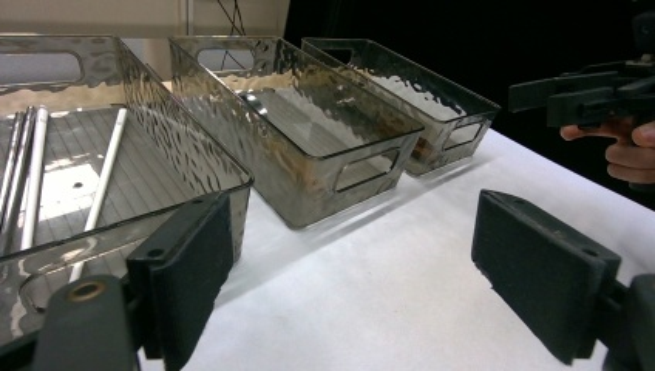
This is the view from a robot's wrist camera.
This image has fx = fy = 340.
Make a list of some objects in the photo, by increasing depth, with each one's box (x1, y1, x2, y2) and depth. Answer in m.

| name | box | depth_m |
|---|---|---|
| white stick | [20, 107, 48, 250] | 0.247 |
| white stick | [70, 108, 127, 281] | 0.275 |
| transparent gray plastic bin | [0, 36, 253, 346] | 0.317 |
| transparent gray plastic bin | [301, 37, 501, 176] | 0.372 |
| transparent gray plastic bin | [170, 36, 423, 229] | 0.407 |

